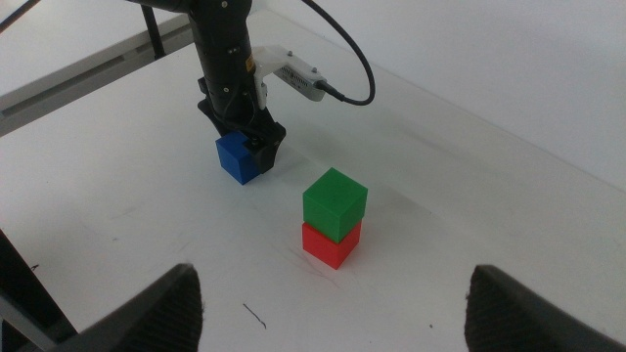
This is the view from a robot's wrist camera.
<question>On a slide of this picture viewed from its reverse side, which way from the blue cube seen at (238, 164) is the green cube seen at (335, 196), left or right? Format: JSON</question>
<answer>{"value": "left"}</answer>
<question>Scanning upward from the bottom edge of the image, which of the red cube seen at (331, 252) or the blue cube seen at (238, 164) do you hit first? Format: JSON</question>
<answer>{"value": "the red cube"}</answer>
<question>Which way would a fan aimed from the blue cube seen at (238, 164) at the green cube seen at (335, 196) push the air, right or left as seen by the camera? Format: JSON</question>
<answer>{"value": "right"}</answer>
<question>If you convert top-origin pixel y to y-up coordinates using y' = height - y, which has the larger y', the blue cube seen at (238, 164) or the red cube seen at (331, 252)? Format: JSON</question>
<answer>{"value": "the blue cube"}</answer>
